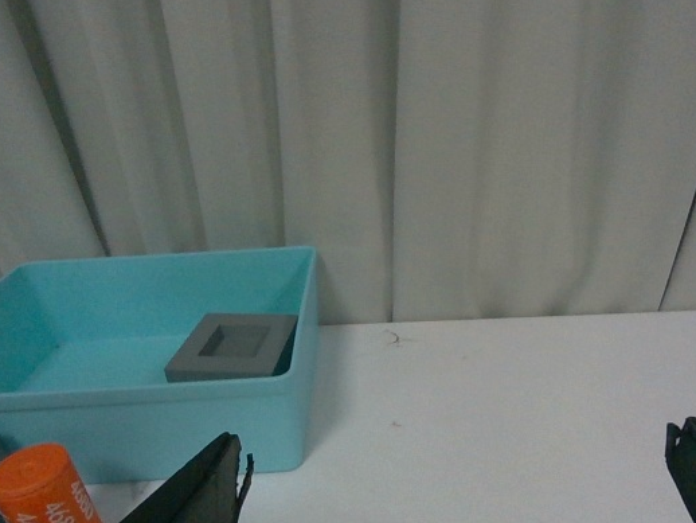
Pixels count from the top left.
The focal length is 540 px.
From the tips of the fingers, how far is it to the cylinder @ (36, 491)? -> about 0.329 metres
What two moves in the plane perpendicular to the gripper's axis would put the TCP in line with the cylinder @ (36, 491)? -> 0.226 metres left / 0.185 metres down
